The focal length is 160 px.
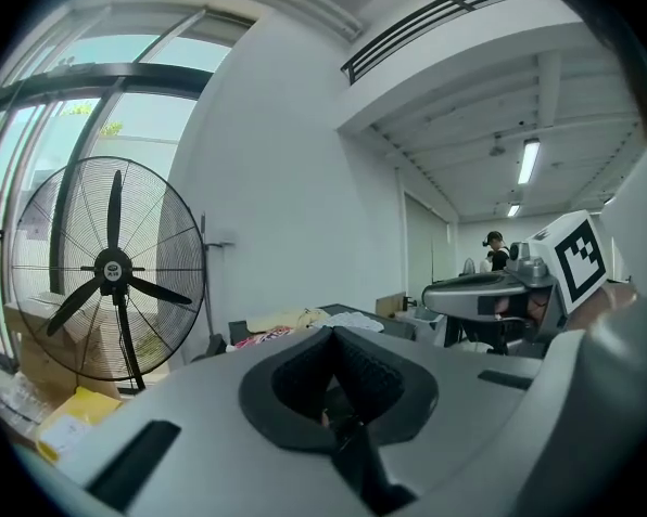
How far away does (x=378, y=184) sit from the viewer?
66.76 inches

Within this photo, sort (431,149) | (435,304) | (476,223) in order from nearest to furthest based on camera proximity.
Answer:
1. (435,304)
2. (431,149)
3. (476,223)

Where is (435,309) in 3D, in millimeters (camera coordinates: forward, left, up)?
(145, -114, -54)

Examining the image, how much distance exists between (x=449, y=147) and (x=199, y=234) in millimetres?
2828

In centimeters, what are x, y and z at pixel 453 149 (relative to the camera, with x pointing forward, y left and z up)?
(159.7, -176.9, 147.6)

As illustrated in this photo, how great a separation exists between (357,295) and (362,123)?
1.60 meters

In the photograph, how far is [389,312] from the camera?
5.623ft

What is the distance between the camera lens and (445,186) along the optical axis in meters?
2.73

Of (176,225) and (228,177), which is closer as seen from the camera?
(176,225)

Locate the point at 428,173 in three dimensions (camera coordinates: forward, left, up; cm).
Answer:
(239.8, -186.4, 149.2)

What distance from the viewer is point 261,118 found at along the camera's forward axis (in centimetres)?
87.6

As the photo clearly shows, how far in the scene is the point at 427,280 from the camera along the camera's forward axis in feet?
9.31

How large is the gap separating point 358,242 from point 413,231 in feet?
5.15

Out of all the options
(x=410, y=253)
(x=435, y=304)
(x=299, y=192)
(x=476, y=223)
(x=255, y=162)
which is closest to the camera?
(x=435, y=304)

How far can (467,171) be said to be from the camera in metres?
2.02

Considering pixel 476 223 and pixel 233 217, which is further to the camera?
pixel 476 223

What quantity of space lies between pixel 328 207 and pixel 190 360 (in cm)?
133.2

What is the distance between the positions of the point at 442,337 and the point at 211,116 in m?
2.79

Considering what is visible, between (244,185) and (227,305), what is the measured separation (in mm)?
691

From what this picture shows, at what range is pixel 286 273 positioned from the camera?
40.84 inches

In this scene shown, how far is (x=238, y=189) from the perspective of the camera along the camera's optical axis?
84.2 centimetres

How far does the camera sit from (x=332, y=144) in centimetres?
127.4
